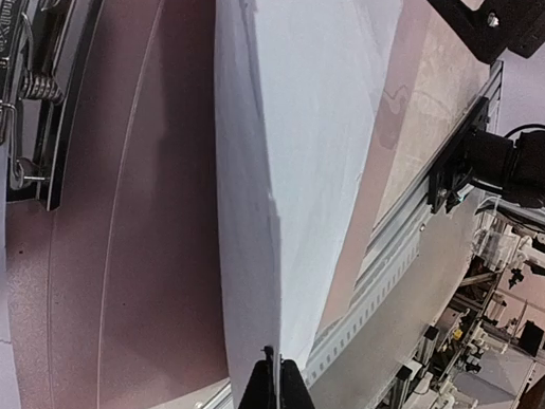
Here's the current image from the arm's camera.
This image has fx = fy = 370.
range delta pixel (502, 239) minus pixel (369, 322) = 69.4 centimetres.
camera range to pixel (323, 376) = 36.4 centimetres.
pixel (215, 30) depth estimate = 13.0 centimetres.
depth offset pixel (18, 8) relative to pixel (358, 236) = -22.2 centimetres.
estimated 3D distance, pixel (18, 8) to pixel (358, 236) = 27.0 centimetres.
